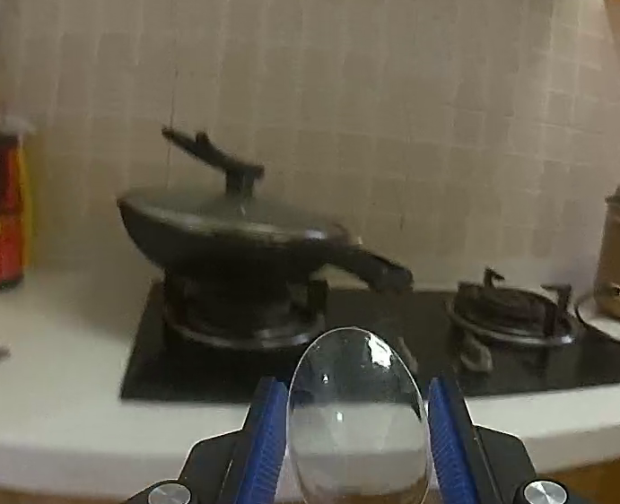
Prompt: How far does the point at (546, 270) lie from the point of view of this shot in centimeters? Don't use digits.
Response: one hundred fifteen centimetres

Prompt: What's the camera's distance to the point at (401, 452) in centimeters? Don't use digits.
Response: twelve centimetres

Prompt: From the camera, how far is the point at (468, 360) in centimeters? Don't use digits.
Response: sixty-four centimetres

